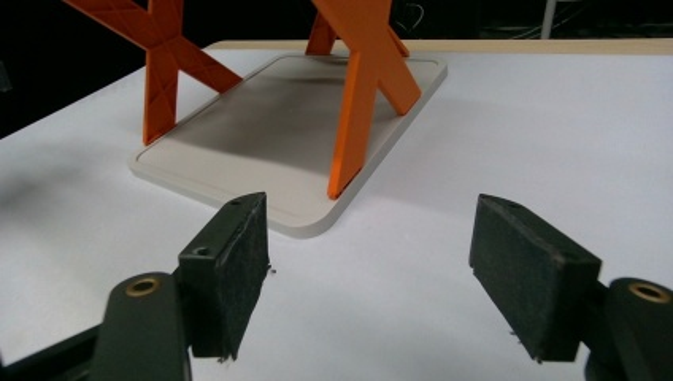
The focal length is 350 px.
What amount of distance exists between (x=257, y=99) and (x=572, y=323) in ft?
1.200

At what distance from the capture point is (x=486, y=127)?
27.5 cm

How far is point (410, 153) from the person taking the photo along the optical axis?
27.1 cm

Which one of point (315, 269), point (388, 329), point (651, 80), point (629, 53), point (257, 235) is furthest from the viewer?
point (629, 53)

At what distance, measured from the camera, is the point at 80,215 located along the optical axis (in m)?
0.304

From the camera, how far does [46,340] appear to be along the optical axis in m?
0.208

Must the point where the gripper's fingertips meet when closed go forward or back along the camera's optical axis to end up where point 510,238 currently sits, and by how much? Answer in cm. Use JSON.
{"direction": "back", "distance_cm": 3.0}

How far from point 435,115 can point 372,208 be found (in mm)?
123

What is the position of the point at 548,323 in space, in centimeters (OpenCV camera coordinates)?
(4.3, 2.7, 6.9)

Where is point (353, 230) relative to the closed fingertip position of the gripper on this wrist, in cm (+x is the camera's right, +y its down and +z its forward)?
(0.2, 2.0, 11.0)

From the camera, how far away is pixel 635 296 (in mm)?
61

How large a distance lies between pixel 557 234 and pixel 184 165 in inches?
11.87

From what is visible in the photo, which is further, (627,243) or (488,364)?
(627,243)

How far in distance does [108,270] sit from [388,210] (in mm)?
200

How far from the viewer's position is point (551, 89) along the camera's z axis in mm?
297

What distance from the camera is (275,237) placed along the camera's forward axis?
0.762ft

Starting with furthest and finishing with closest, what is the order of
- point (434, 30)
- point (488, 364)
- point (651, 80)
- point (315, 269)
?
1. point (434, 30)
2. point (651, 80)
3. point (315, 269)
4. point (488, 364)

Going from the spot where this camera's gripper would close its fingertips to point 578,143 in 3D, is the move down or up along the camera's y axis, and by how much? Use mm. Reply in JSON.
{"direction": "up", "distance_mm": 39}

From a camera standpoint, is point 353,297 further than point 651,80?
No

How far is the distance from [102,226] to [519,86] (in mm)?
382

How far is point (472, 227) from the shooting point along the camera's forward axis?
20.5 centimetres

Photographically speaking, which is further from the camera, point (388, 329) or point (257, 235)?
point (388, 329)

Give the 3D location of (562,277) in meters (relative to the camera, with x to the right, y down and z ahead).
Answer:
(0.043, 0.017, 0.065)

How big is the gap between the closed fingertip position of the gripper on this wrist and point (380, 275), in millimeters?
93

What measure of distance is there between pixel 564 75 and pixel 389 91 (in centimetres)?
17.8

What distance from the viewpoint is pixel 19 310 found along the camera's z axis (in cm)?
23.3

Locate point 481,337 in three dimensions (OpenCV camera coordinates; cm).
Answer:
(6.7, 6.8, 15.8)
